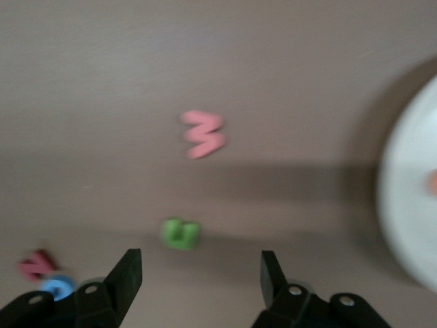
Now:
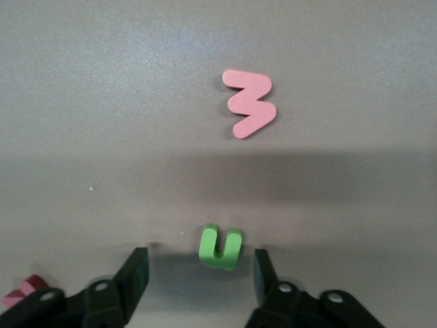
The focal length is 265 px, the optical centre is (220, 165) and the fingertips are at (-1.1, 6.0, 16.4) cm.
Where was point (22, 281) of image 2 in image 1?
[32, 253]
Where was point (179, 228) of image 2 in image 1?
[149, 218]
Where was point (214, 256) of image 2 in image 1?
[175, 240]
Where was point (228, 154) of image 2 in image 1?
[187, 168]
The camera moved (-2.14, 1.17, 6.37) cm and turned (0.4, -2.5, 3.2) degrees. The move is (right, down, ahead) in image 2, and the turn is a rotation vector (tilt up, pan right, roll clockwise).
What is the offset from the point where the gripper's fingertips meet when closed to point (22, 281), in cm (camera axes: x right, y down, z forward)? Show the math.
Same point in image 1: (32, 253)
Lens distortion: small
Corrected for the turn = (32, 253) rotated by (-0.4, 2.5, -3.2) degrees = (53, 262)
Shift in x = 53 - 22 = 31 px
Pixels from centre = 53 - 220 = -167 px
Depth = (focal length * move right - pixels from centre * move ahead) / shift = (265 * (-2.14) - (-167) * 6.37) / 31 = (-567.1 - (-1063.79)) / 31 = 496.69 / 31 = 16.0 cm
Right of the camera: about -12.1 cm
Down from the camera: about 7.1 cm
From the fingertips = (right, down, depth) - fingertips = (-12.1, 7.1, 16.0) - (-1.1, 6.0, 16.4) = (-11.0, 1.1, -0.4) cm
Between the fingers? no
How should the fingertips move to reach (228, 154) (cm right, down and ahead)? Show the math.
Same point in image 1: (187, 168)
Lens distortion: small
Corrected for the turn = (187, 168) rotated by (-0.4, 2.5, -3.2) degrees = (199, 171)
Shift in x = 199 - 228 = -29 px
Pixels from centre = 199 - 220 = -21 px
Depth = (focal length * move right - pixels from centre * move ahead) / shift = (265 * (-2.14) - (-21) * 6.37) / (-29) = (-567.1 - (-133.77)) / (-29) = -433.33 / (-29) = 14.9 cm
Right of the camera = (x - centre x) * depth / focal length = (228 - 220) * 14.9 / 265 = 0.4 cm
Down from the camera = (y - centre y) * depth / focal length = (154 - 165) * 14.9 / 265 = -0.6 cm
From the fingertips = (right, down, depth) - fingertips = (0.4, -0.6, 14.9) - (-1.1, 6.0, 16.4) = (1.5, -6.6, -1.5) cm
Between the fingers? no
